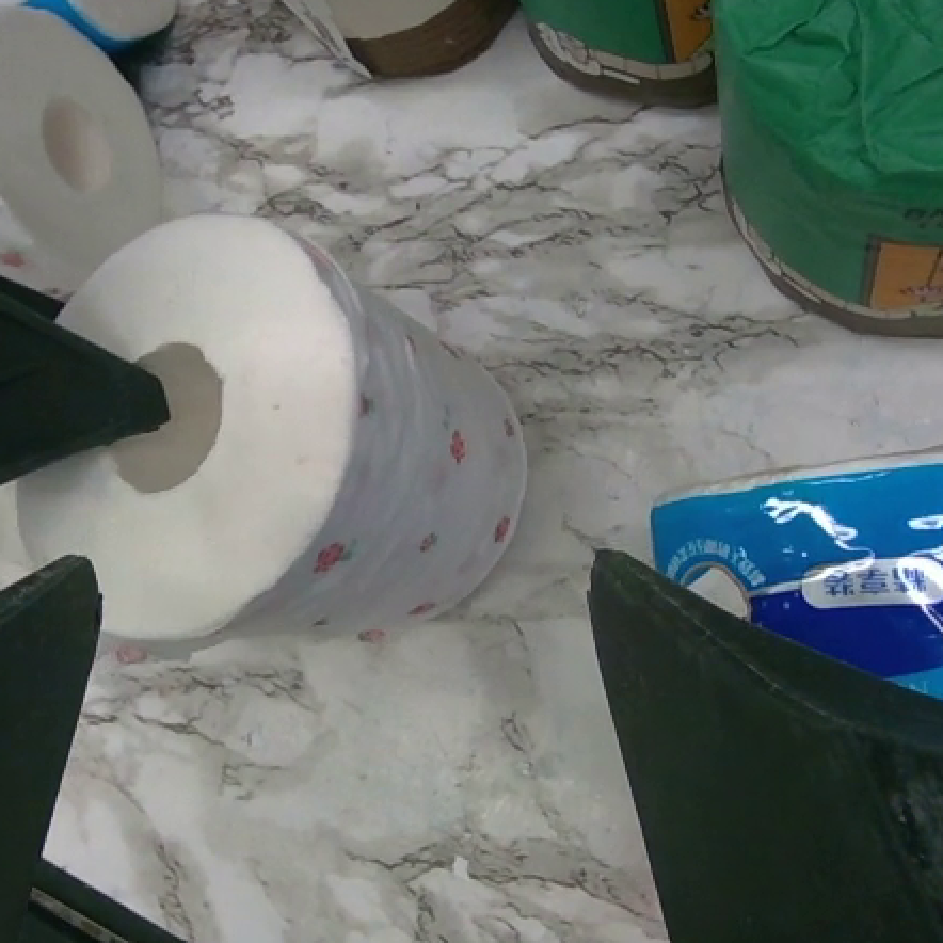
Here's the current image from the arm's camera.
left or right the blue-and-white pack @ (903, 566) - Right
